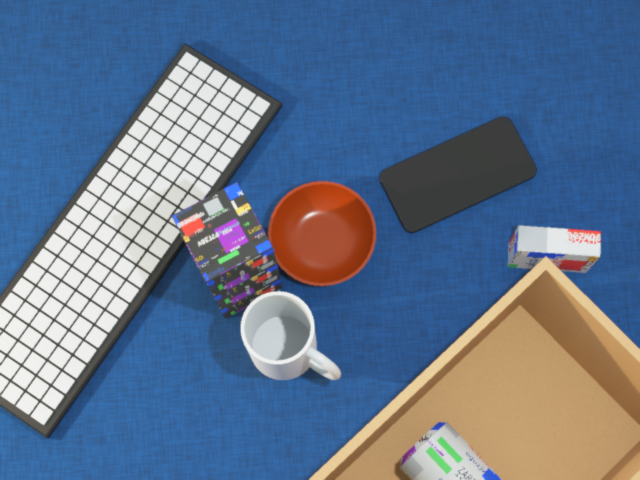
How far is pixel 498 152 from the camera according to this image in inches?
51.15

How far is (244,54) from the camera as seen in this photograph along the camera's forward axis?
1342 mm

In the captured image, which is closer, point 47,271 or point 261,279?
point 261,279

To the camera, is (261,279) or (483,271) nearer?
(261,279)

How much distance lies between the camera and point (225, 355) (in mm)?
1258

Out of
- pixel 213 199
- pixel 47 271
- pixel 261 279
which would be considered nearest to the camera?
pixel 213 199

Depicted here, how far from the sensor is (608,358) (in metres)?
1.15

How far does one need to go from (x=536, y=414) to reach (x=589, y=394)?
5.9 cm

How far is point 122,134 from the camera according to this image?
51.42 inches

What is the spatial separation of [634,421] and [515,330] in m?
0.15

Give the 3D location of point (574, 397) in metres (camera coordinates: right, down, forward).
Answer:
(0.262, 0.162, 1.238)

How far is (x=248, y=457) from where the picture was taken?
123.2 centimetres

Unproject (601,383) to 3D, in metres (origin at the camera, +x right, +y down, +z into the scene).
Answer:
(0.288, 0.147, 1.230)

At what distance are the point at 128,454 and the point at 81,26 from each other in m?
0.48

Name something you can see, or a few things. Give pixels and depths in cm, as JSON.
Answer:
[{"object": "box", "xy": [554, 246], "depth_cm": 120.3}, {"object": "mug", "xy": [283, 338], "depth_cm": 125.8}]

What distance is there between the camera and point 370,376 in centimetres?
125.0

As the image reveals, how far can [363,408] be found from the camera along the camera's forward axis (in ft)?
4.08

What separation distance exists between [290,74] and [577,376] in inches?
17.77
